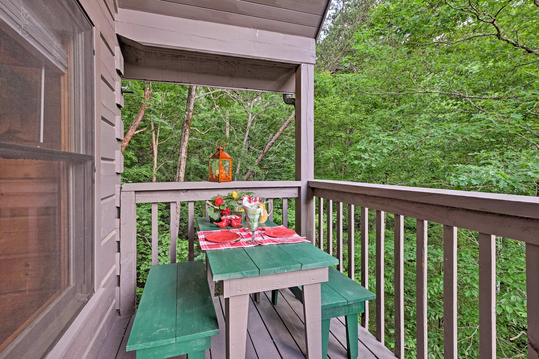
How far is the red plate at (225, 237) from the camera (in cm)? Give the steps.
Endpoints: (205, 236), (240, 236)
Physical span ≈ 20.3 cm
Span in pixels = 240 - 205 = 35 px
Focal length ≈ 260 px
Distance = focal length · physical span / span in pixels = 260 · 20.3 / 35 = 150.8 cm
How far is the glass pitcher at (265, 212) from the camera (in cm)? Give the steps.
Endpoints: (260, 201), (260, 223)
Physical span ≈ 15.8 cm
Span in pixels = 223 - 201 = 22 px
Distance = focal length · physical span / span in pixels = 260 · 15.8 / 22 = 186.7 cm
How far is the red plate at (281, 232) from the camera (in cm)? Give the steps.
Endpoints: (264, 232), (295, 232)
Physical span ≈ 19.4 cm
Span in pixels = 295 - 264 = 31 px
Distance = focal length · physical span / span in pixels = 260 · 19.4 / 31 = 162.7 cm
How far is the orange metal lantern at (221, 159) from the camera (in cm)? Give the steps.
Endpoints: (218, 140), (218, 182)
Physical span ≈ 36.5 cm
Span in pixels = 182 - 140 = 42 px
Distance = focal length · physical span / span in pixels = 260 · 36.5 / 42 = 226.0 cm
